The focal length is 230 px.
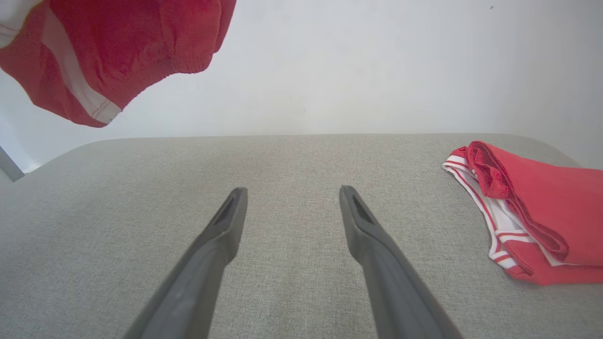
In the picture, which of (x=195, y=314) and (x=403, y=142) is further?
(x=403, y=142)

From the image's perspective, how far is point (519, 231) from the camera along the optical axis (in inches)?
8.31

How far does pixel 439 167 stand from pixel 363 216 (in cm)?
28.7

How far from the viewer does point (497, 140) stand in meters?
0.397

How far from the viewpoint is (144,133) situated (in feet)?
2.366

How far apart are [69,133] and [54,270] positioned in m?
0.801

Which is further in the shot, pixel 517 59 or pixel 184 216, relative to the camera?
pixel 517 59

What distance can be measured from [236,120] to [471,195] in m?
0.574

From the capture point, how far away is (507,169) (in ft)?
0.789

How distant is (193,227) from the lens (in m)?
0.266

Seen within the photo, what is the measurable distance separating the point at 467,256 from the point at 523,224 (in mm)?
66

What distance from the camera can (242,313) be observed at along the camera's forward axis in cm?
19.1

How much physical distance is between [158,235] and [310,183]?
0.192 metres

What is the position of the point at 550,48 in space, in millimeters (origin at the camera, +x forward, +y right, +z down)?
(438, 505, -282)

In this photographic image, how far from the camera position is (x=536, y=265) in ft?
0.600

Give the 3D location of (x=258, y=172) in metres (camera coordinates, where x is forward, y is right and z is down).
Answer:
(0.344, -0.065, -0.022)

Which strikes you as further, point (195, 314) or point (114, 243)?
point (114, 243)

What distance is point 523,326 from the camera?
0.163 meters

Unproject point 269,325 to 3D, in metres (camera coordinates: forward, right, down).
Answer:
(0.182, -0.026, 0.111)

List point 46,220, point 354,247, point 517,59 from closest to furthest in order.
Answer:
1. point 354,247
2. point 46,220
3. point 517,59

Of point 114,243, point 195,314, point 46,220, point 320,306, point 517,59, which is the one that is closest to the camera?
point 195,314

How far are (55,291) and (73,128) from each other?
804 mm

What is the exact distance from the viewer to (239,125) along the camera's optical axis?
0.654 metres
